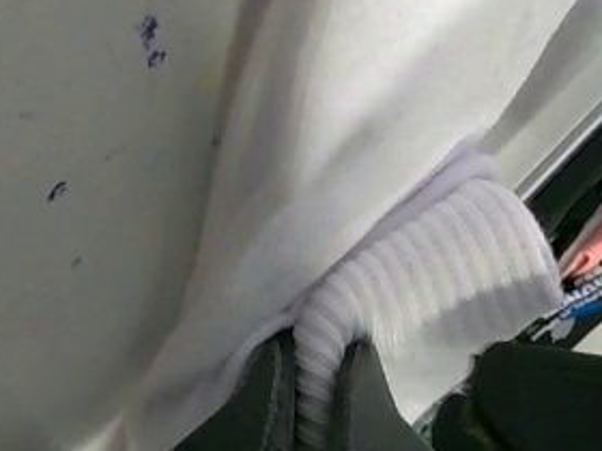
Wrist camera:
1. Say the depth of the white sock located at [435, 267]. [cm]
14.9 cm
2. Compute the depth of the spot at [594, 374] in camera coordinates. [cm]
13.6 cm
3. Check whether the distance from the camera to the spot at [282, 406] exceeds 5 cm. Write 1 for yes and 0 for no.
1
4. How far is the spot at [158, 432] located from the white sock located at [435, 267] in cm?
5.5 cm
